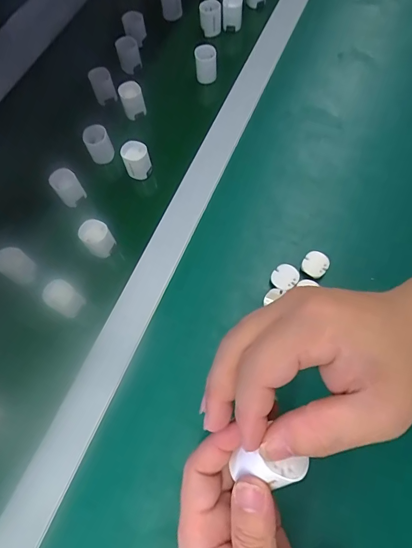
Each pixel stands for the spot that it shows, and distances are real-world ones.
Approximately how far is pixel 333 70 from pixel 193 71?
19.1 centimetres

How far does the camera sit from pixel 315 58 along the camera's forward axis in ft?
1.618

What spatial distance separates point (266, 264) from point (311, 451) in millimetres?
230

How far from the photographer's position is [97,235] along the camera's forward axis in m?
0.374

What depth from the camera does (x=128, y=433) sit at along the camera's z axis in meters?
0.323

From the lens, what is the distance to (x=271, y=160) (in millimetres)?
421

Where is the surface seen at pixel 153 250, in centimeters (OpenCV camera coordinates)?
(-8.5, -3.8, 57.3)

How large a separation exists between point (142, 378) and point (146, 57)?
0.465m

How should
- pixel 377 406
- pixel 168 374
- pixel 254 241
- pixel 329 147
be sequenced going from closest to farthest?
pixel 377 406
pixel 168 374
pixel 254 241
pixel 329 147

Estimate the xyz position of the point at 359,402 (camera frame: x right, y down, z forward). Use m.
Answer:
(0.071, 0.059, 0.163)

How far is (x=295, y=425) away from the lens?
169mm

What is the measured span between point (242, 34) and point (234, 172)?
0.823 ft

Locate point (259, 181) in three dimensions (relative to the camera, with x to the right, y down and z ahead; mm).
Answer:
(62, -108, 415)

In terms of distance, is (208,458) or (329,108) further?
(329,108)

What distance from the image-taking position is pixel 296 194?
0.403 m

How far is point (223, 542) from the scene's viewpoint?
18.8 cm

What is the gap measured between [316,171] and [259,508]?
352mm

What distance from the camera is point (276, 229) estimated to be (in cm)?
38.9

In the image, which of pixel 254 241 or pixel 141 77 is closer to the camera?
pixel 254 241

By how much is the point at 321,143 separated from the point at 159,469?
394 mm

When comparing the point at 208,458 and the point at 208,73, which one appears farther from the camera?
the point at 208,73

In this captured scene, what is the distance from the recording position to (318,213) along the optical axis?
1.296 feet

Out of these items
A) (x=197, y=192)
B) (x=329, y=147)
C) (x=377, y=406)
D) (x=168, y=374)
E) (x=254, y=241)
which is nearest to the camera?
(x=377, y=406)
